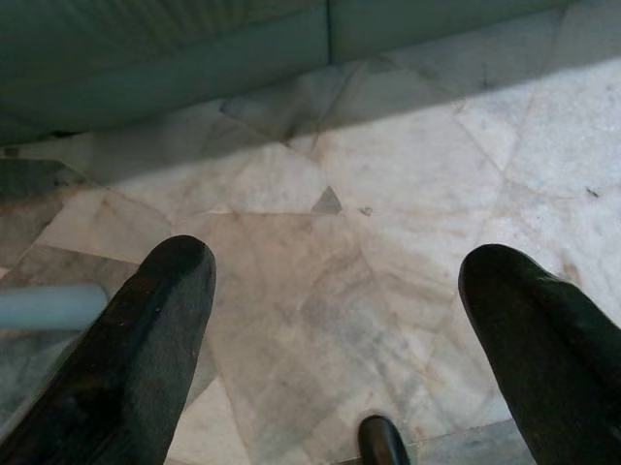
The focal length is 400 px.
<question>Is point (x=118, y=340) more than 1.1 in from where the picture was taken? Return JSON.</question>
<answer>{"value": true}</answer>
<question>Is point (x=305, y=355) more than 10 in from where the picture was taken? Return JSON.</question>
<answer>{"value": true}</answer>
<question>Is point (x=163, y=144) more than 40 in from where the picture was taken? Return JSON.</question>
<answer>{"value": false}</answer>
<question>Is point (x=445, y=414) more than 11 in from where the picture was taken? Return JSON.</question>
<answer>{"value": true}</answer>
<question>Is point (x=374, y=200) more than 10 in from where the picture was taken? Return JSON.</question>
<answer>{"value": true}</answer>
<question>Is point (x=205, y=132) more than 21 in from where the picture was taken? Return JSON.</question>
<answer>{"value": true}</answer>
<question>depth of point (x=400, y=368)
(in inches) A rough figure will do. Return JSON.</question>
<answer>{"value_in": 26}</answer>
